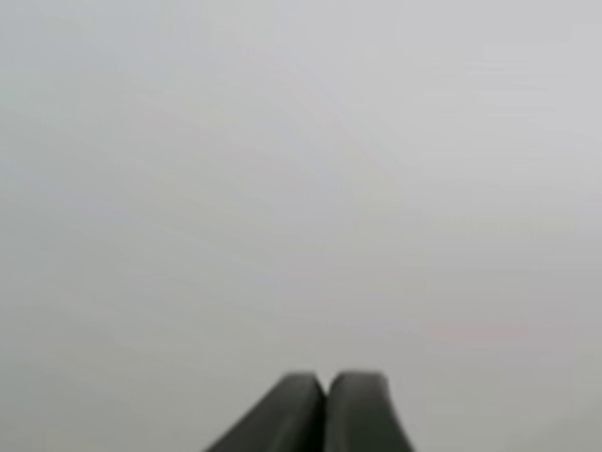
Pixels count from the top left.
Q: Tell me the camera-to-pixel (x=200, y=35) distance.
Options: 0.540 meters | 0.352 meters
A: 0.540 meters
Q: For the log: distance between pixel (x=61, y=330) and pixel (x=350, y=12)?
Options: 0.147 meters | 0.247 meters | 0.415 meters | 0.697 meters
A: 0.247 meters
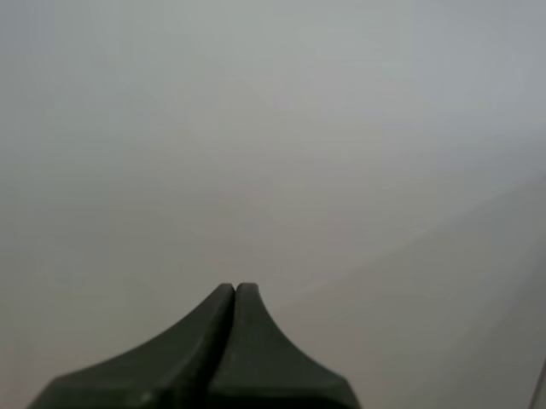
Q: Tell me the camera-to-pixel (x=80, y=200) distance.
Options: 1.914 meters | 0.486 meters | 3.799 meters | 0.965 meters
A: 0.486 meters
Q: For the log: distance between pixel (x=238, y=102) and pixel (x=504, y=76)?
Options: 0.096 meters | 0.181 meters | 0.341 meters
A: 0.341 meters
